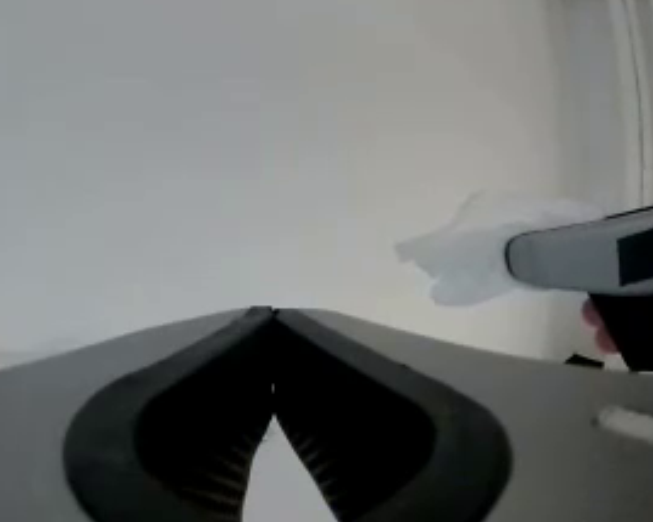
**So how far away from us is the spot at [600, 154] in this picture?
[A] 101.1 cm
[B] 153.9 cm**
B

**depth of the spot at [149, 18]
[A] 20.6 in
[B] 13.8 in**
A

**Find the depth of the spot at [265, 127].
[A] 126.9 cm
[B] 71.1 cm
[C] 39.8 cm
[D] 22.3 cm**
B

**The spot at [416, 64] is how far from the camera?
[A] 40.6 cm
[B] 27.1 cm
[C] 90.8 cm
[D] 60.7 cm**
C

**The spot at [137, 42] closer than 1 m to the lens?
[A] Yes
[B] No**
A

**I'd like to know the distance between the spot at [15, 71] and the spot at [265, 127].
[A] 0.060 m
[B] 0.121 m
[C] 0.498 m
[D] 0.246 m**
C

